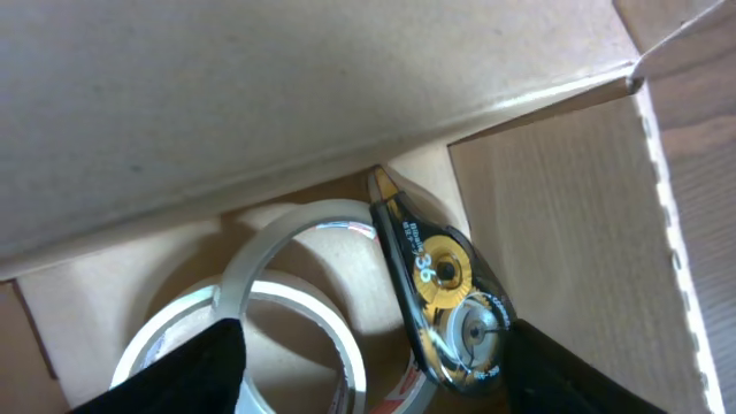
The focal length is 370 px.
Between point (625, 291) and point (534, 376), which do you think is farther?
point (625, 291)

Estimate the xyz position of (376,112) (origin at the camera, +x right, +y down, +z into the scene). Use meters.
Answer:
(0.001, -0.018, 0.071)

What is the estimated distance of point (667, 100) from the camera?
0.673 feet

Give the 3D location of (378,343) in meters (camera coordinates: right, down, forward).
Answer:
(0.004, 0.062, 0.171)

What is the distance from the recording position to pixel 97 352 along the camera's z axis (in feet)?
0.479

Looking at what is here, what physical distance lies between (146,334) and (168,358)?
0.074 metres

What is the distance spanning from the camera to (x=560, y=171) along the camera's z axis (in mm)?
109

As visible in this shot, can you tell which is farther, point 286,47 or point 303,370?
point 303,370

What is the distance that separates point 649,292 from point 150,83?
0.119 m

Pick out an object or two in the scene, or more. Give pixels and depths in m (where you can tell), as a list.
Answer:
- clear tape roll (293, 300)
- box wall (552, 196): 0.116 m

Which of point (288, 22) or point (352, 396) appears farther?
point (352, 396)

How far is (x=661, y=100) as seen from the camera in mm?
204

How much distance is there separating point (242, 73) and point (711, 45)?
0.882ft

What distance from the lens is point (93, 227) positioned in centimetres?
6.1

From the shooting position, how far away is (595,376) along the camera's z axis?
2.55 inches

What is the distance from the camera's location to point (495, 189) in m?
0.147

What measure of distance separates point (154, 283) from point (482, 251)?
0.462ft

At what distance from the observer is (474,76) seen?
0.246 feet
